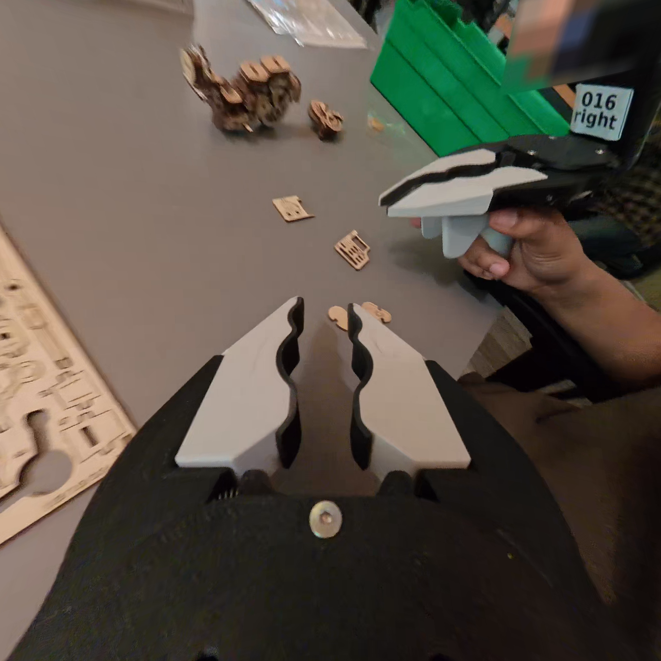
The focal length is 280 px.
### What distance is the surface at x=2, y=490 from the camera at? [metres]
Around 0.10 metres.

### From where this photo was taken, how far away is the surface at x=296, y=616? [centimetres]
Around 4 centimetres.

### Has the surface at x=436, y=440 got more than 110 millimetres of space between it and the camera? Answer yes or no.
No.

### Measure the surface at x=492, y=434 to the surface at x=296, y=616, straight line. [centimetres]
Around 6 centimetres.

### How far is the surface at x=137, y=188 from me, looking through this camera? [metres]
Around 0.18 metres.

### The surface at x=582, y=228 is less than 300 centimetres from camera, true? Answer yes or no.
Yes.

